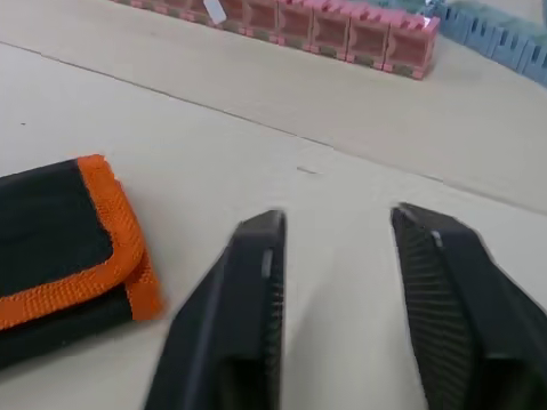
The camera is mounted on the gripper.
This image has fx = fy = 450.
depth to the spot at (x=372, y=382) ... 10.9 cm.
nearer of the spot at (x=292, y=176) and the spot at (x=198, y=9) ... The spot at (x=292, y=176).
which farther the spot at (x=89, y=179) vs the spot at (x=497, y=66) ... The spot at (x=497, y=66).
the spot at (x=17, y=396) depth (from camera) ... 11.4 cm.
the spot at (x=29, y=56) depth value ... 25.0 cm.
